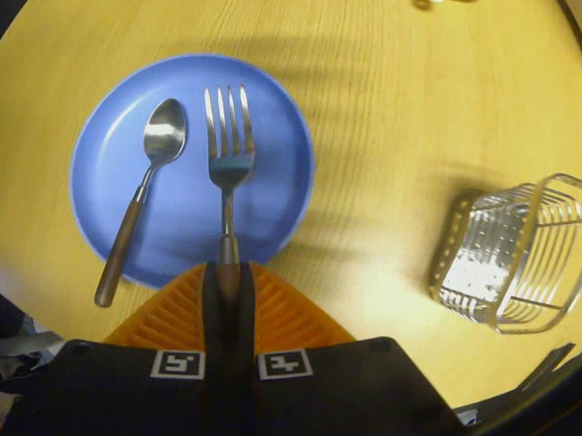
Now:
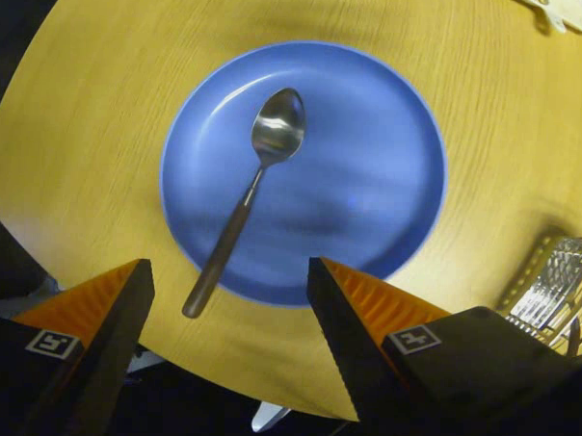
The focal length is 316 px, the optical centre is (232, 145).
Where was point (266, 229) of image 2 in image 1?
[163, 224]
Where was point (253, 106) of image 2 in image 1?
[144, 118]
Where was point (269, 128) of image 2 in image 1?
[156, 134]
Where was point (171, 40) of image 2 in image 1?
[82, 73]
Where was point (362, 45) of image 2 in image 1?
[237, 53]
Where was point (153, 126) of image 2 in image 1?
[69, 148]
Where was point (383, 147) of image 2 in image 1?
[256, 139]
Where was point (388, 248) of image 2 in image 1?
[271, 233]
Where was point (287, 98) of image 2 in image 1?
[170, 107]
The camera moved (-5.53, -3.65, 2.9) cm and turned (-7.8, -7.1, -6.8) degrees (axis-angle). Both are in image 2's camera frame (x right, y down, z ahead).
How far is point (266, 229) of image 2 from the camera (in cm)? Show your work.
In image 1: (163, 224)
Lens distortion: too large to triangulate
Depth by eye ≈ 22.3 cm
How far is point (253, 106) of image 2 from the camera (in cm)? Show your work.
In image 1: (144, 118)
Lens distortion: too large to triangulate
Depth by eye ≈ 24.5 cm
